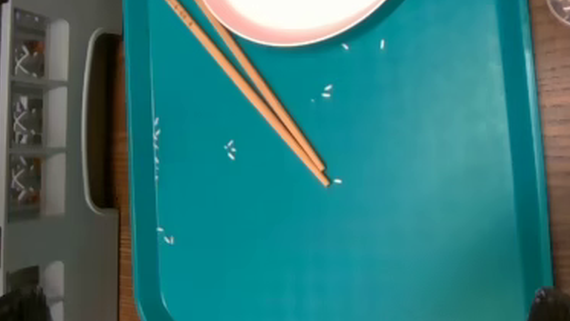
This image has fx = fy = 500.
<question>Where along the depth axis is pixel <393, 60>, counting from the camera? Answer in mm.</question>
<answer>320mm</answer>
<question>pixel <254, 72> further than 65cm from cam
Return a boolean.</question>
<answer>false</answer>
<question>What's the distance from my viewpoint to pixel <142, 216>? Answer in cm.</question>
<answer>41.2cm</answer>
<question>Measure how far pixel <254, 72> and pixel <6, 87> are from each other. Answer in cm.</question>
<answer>17.7cm</answer>
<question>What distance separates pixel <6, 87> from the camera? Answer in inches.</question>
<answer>13.8in</answer>
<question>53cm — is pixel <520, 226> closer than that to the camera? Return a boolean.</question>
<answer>true</answer>
